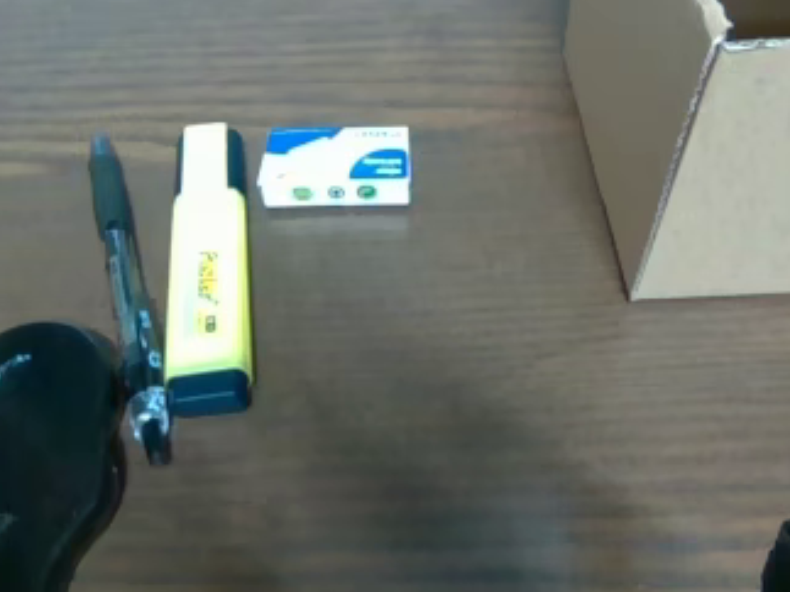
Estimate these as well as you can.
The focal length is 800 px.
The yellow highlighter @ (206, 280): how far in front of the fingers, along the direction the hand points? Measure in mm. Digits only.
153
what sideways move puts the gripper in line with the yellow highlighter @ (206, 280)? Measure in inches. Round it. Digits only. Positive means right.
-2
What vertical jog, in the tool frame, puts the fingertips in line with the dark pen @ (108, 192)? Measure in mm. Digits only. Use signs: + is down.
24
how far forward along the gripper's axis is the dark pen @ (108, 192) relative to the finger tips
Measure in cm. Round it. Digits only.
20
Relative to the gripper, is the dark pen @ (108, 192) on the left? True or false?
true
